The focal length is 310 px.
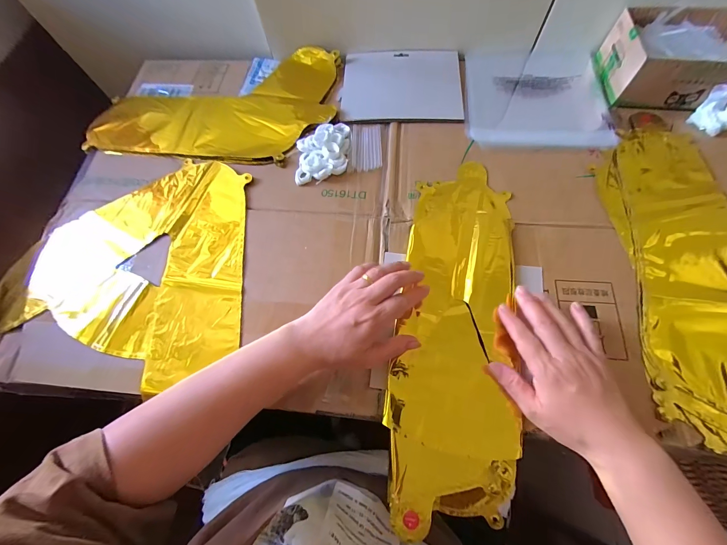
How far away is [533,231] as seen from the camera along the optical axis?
0.394 m

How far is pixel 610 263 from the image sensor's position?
14.74 inches

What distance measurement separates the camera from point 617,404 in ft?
0.897

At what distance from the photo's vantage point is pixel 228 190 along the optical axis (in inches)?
17.13

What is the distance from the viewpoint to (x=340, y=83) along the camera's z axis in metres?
0.528

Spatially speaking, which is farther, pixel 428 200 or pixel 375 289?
pixel 428 200

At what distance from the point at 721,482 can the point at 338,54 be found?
3.237 ft

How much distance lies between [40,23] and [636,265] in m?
1.152

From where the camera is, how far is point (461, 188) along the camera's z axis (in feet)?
1.396

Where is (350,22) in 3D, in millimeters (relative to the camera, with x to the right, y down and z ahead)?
(-24, -472, 577)

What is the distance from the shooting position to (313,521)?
28.5 centimetres

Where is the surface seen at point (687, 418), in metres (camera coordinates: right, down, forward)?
(0.330, 0.148, 0.312)

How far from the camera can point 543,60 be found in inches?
20.80

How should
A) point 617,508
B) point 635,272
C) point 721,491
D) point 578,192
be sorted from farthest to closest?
point 721,491 > point 578,192 > point 635,272 > point 617,508

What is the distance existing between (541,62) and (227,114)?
53.9 cm

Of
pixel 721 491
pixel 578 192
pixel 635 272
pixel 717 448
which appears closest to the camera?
pixel 717 448

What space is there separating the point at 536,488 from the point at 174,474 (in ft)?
3.205

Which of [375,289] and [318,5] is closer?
[375,289]

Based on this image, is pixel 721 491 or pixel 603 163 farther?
pixel 721 491

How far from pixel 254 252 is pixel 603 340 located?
1.410 feet

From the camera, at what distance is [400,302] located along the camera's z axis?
1.019ft

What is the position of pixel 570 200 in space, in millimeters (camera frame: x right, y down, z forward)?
(276, -96, 408)

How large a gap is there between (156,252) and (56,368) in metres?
0.174
